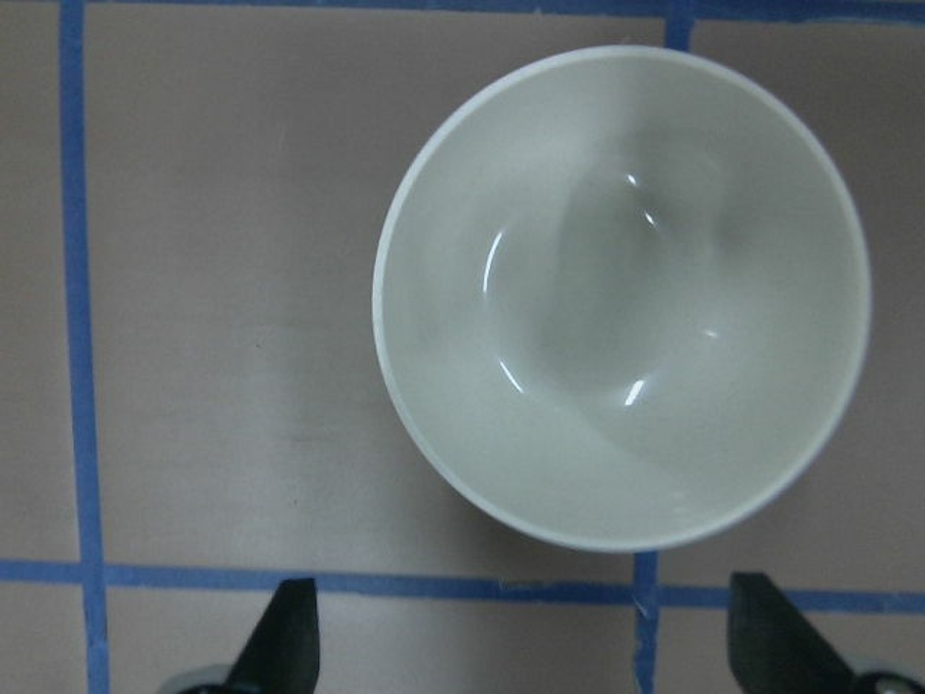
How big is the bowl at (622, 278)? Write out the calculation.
Actual size ≈ 15.7 cm
Opposite edges: (621, 46), (621, 550)
Apparent size = 550 − 46 = 504 px
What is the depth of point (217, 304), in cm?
27.4
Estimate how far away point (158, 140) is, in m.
0.265
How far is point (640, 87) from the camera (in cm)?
21.6
